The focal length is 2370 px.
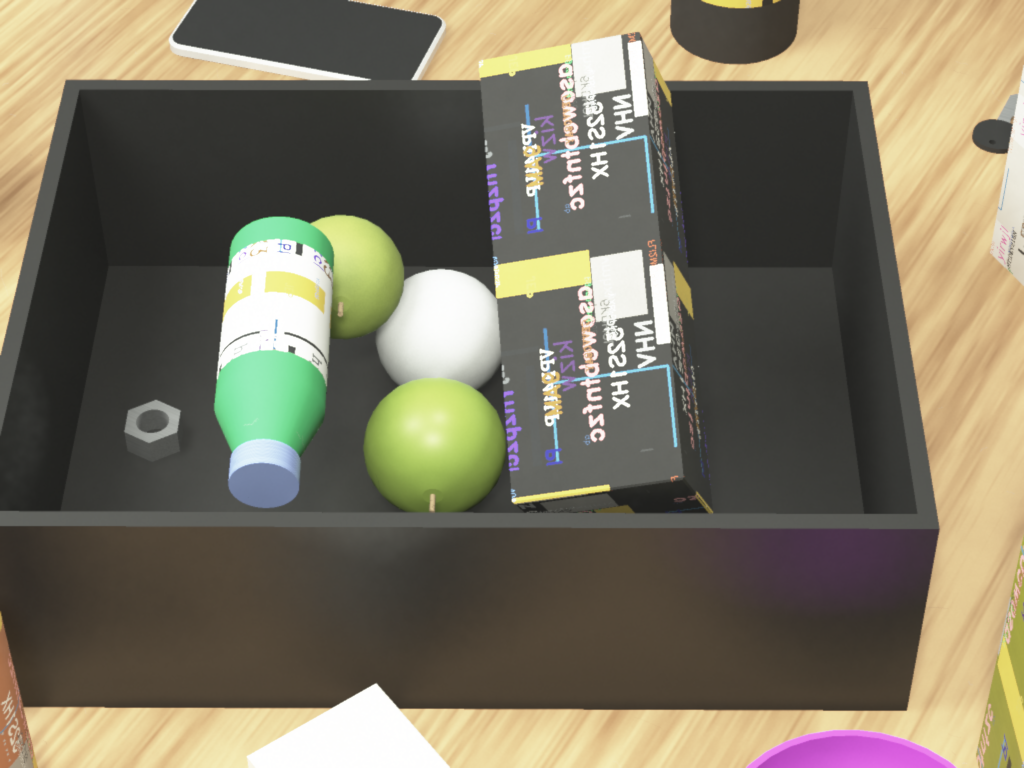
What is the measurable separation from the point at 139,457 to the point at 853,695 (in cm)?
36.6

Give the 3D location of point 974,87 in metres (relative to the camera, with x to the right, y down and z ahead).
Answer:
(0.268, -0.172, 1.371)

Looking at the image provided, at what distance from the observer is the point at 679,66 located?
4.549ft

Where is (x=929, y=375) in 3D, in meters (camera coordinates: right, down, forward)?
(0.212, -0.004, 1.200)

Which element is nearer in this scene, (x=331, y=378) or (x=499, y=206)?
(x=499, y=206)

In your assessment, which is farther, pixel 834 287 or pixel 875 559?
pixel 834 287

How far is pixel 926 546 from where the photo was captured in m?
0.972

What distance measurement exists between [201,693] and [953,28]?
2.117 feet

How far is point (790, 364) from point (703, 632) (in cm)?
23.1

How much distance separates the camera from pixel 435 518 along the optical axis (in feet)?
3.182

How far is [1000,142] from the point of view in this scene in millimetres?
1329

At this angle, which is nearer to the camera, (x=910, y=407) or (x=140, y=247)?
(x=910, y=407)

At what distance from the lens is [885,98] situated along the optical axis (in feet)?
4.474

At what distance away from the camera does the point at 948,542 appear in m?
1.119

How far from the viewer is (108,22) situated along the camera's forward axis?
1.421 metres

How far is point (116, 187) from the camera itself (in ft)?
4.006

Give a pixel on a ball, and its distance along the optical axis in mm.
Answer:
(442,331), 1139 mm

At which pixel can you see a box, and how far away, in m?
[593, 282], 1.007 m

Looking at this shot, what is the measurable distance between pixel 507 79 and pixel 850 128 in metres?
0.219
